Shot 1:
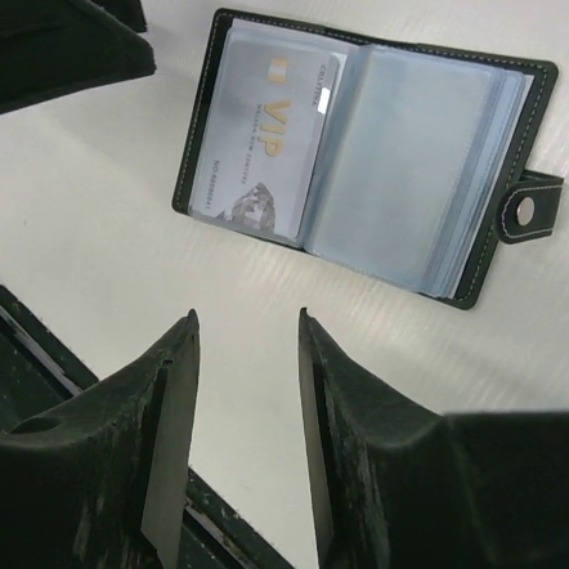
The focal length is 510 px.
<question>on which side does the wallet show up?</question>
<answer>right</answer>
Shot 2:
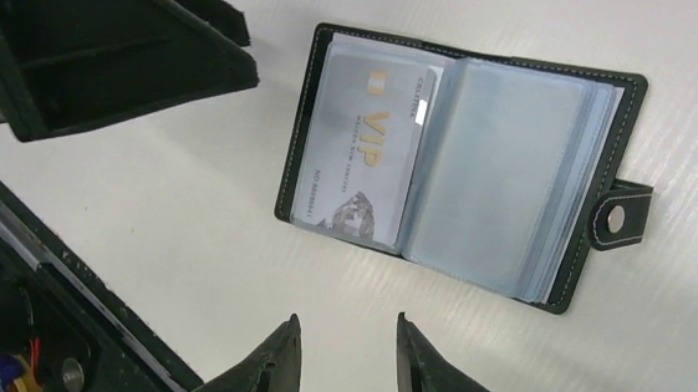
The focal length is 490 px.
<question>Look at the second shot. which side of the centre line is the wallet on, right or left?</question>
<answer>right</answer>
